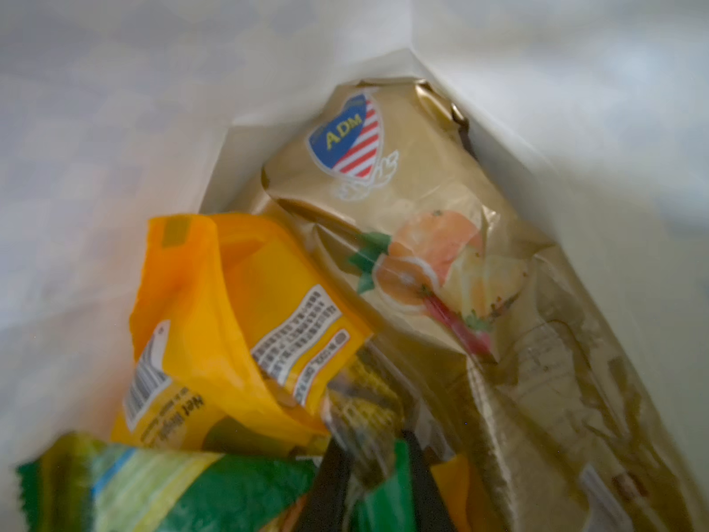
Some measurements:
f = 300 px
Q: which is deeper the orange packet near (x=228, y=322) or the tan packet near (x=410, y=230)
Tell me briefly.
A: It would be the tan packet.
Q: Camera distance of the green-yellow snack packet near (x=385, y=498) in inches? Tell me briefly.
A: Depth: 2.5 in.
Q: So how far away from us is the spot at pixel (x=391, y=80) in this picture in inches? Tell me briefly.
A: The spot at pixel (x=391, y=80) sits about 4.5 in away.
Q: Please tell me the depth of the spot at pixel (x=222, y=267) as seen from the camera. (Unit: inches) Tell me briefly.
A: 3.6 in from the camera.
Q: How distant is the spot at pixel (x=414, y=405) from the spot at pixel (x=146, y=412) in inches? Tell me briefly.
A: Roughly 3.1 in in a straight line.
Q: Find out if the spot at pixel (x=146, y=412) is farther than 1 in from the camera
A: Yes.
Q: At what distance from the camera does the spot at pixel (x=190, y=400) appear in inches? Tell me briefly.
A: It's roughly 3.4 in from the lens.
